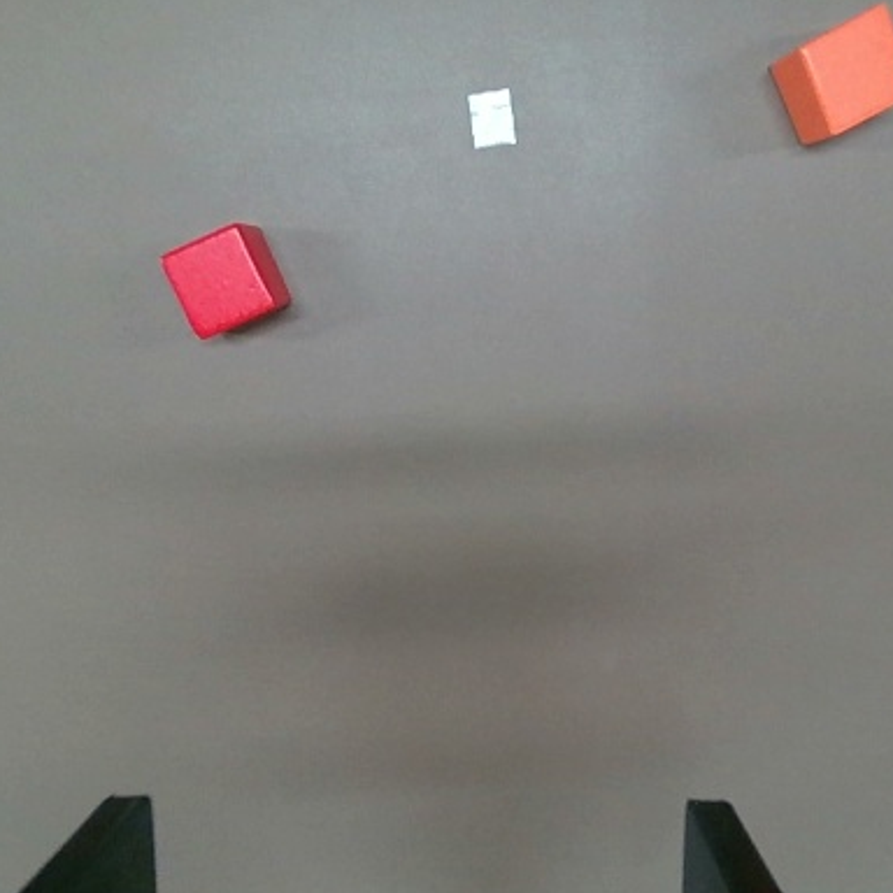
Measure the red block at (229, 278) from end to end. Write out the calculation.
True size ≈ 5.7 cm
Edges: (179, 300), (273, 259)
Size in the image = √((273 − 179)² + (300 − 259)²) = 103 px
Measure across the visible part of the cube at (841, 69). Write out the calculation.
True size ≈ 4.9 cm
Edges: (823, 35), (866, 117)
Size in the image = √((866 − 823)² + (117 − 35)²) = 93 px
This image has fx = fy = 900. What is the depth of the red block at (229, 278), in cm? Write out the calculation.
Depth = focal length × true size / size in the image = 900 × 5.7 / 103 = 49.8 cm
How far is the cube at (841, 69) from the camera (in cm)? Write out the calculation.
Depth = focal length × true size / size in the image = 900 × 4.9 / 93 = 47.4 cm
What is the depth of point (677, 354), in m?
0.553
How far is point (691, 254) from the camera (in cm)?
53.8
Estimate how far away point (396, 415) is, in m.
0.561
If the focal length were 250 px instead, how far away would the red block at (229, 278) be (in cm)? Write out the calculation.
Depth = focal length × true size / size in the image = 250 × 5.7 / 103 = 13.8 cm
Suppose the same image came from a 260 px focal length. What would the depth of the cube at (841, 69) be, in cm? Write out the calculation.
Depth = focal length × true size / size in the image = 260 × 4.9 / 93 = 13.7 cm
